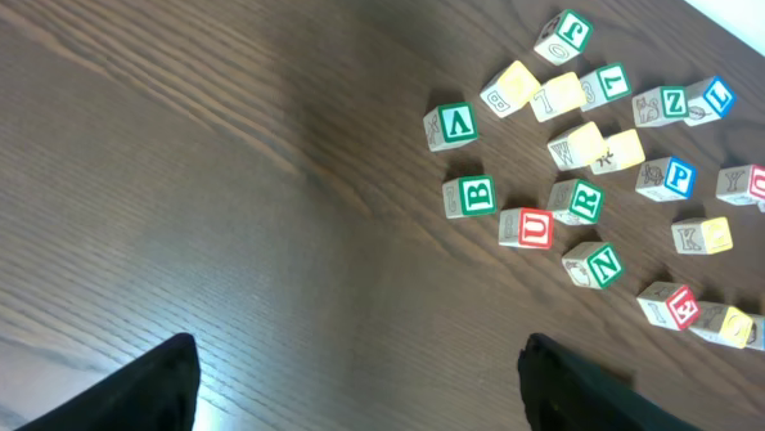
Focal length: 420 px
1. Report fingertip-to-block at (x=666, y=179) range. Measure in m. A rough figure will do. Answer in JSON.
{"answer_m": 0.39}
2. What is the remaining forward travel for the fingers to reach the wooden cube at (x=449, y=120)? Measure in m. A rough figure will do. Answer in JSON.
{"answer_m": 0.25}
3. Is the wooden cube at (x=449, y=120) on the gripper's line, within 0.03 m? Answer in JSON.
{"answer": false}
